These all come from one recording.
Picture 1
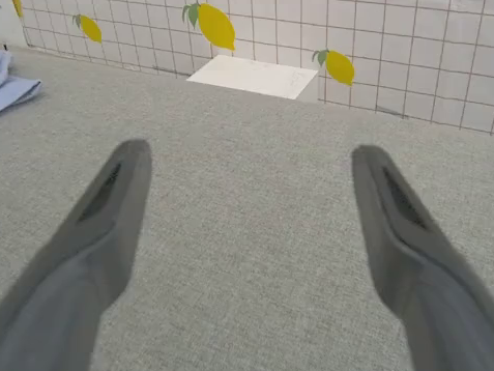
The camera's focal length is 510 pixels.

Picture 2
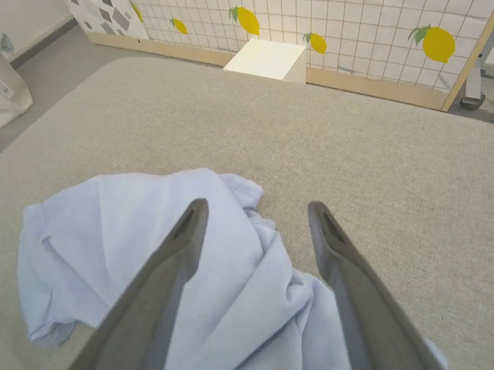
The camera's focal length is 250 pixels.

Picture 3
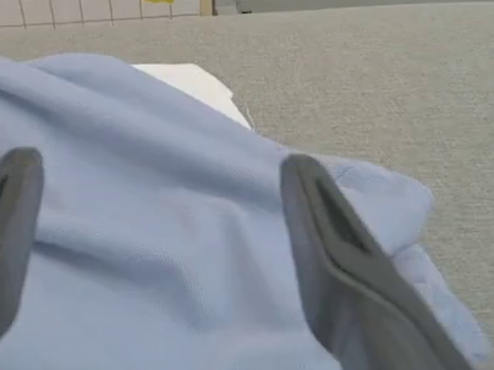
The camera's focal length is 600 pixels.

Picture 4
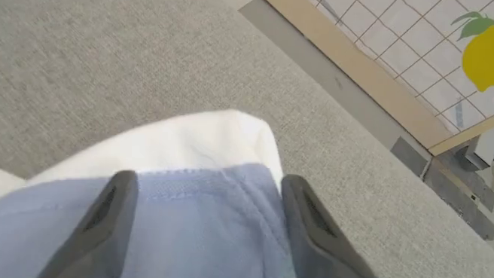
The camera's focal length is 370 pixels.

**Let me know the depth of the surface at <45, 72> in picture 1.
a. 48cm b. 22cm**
a. 48cm

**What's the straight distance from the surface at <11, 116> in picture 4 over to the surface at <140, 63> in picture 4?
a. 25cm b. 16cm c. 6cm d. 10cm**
c. 6cm

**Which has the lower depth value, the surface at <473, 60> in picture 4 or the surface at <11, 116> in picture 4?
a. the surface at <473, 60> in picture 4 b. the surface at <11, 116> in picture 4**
b. the surface at <11, 116> in picture 4

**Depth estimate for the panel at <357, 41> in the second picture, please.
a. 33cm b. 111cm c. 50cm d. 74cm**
d. 74cm

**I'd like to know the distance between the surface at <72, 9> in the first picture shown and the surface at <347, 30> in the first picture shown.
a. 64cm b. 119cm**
a. 64cm

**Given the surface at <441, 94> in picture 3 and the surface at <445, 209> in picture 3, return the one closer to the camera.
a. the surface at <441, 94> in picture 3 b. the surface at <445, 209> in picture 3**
b. the surface at <445, 209> in picture 3

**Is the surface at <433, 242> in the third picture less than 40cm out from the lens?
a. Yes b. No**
a. Yes

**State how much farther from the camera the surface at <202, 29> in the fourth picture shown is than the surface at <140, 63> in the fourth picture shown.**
3cm

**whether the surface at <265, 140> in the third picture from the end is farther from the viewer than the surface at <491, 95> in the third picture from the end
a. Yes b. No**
b. No

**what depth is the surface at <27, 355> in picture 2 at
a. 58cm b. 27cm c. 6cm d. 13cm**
b. 27cm

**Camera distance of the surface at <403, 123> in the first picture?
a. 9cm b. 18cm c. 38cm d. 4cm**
c. 38cm

